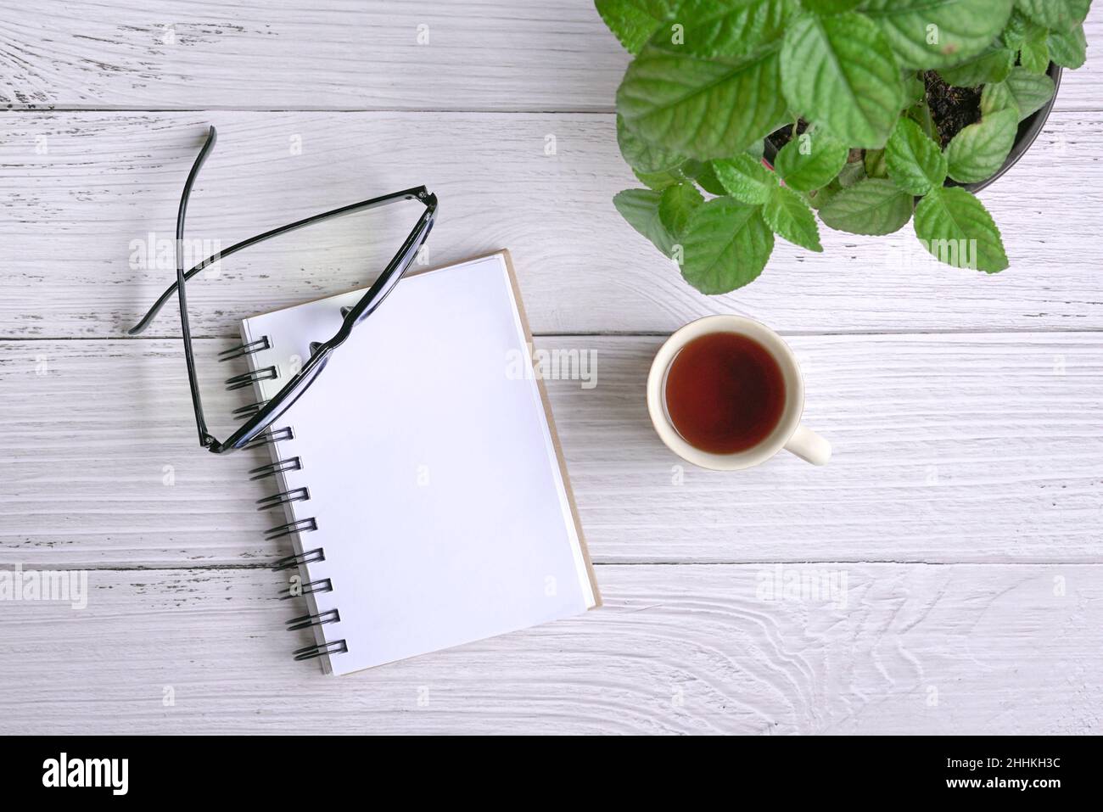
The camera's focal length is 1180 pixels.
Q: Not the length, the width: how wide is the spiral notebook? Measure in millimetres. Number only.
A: 127
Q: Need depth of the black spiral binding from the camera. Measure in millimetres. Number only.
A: 490
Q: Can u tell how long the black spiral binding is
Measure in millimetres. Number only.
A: 134
